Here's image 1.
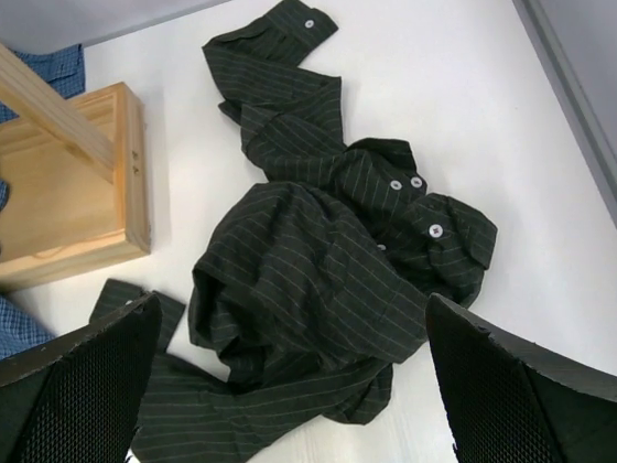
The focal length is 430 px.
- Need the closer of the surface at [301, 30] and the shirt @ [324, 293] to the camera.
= shirt @ [324, 293]
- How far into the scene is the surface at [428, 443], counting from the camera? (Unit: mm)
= 392
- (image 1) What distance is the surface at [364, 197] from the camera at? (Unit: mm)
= 432
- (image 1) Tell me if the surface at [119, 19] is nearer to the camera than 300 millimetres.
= no
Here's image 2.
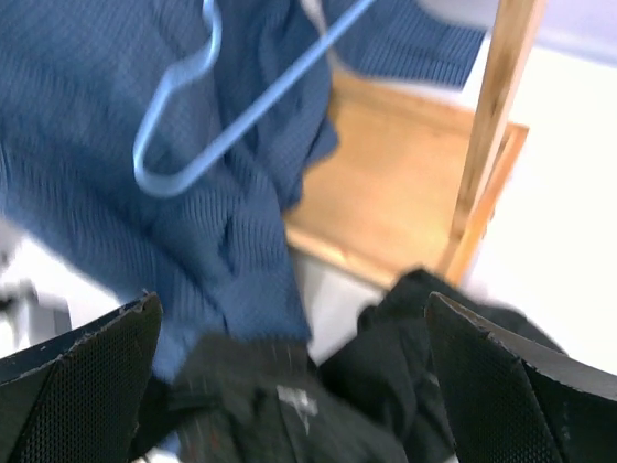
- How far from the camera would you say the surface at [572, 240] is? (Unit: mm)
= 484
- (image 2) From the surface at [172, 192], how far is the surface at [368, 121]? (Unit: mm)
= 278
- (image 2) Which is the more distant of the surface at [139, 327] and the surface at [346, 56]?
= surface at [346, 56]
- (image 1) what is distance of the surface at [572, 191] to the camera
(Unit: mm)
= 451
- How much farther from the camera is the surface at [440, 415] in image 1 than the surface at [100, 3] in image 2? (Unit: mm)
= 85
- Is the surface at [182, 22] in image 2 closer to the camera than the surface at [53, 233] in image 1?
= yes
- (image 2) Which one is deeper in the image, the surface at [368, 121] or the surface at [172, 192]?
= surface at [368, 121]
